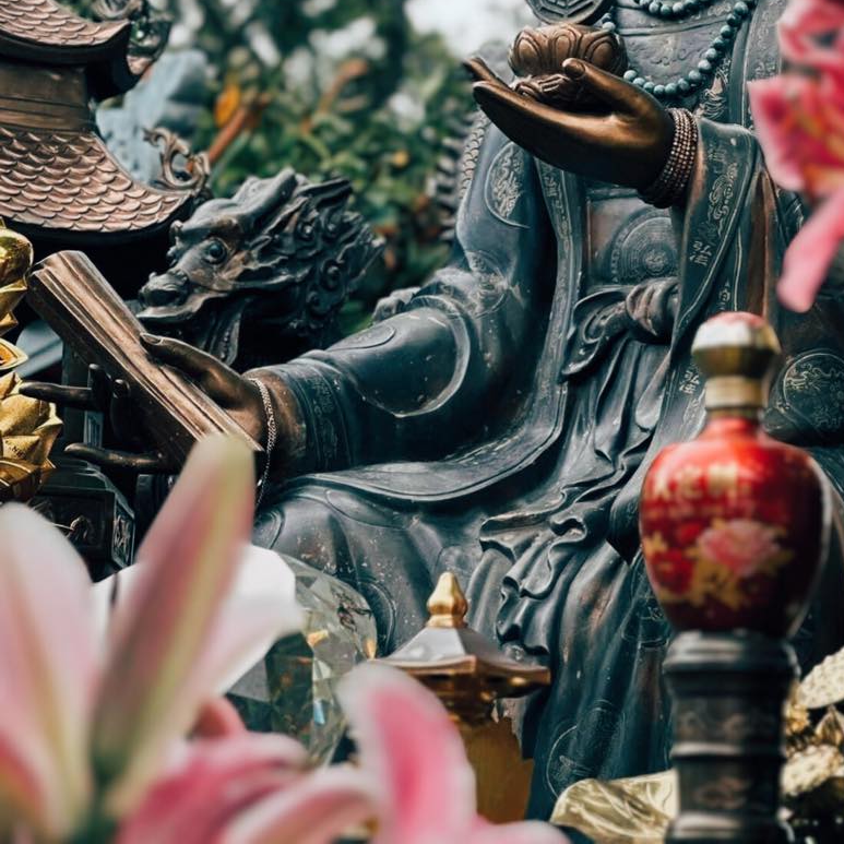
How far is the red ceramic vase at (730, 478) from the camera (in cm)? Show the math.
Endpoints: (745, 312), (724, 632)
Physical size ≈ 28.2 cm
Apparent size = √((745 - 724)² + (632 - 312)²) = 321 px
Focal length ≈ 2850 px
Distance from the camera = focal length · physical size / apparent size = 2850 · 28.2 / 321 = 250.4 cm
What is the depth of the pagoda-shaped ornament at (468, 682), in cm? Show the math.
Endpoints: (445, 573), (522, 821)
Physical size ≈ 28.0 cm
Apparent size = √((522 - 445)² + (821 - 573)²) = 260 px
Distance from the camera = focal length · physical size / apparent size = 2850 · 28.0 / 260 = 306.9 cm
